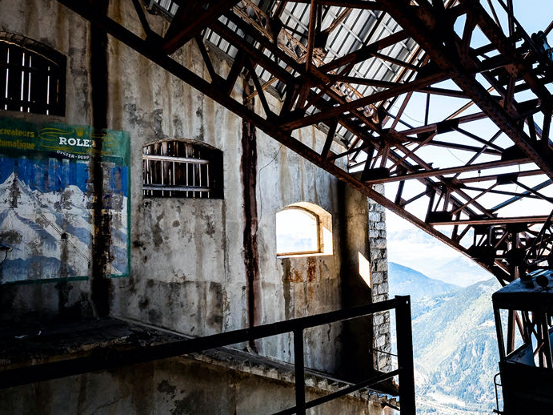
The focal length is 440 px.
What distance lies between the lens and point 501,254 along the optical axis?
9.36m

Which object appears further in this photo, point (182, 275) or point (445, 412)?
point (445, 412)

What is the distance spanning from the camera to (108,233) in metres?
7.55

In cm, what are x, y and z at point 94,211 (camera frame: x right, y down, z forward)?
(-279, 7, 749)

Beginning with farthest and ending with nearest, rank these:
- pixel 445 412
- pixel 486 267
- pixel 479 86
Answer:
pixel 445 412 → pixel 486 267 → pixel 479 86

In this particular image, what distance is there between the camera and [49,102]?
7421 millimetres

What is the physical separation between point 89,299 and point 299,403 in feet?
19.2

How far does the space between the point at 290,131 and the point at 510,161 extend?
346 centimetres

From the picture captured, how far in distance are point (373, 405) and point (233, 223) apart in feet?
16.0

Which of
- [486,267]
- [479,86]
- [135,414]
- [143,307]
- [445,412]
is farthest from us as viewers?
[445,412]

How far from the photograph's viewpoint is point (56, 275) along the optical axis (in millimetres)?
7133

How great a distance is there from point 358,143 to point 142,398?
6.69 metres

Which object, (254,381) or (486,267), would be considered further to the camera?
(486,267)

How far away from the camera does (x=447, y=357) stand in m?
45.2

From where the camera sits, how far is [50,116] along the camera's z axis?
289 inches

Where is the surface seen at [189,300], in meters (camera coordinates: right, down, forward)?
(-1.48, 1.63, 8.14)

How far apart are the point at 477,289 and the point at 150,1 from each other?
162 ft

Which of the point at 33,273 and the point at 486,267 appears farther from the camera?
the point at 486,267

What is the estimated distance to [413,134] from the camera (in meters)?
7.51

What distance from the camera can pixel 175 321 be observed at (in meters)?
7.99

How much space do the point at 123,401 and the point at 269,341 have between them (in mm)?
3415

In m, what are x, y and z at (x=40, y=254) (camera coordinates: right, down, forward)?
(-3.36, 0.68, 7.07)

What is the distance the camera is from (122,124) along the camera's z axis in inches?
309
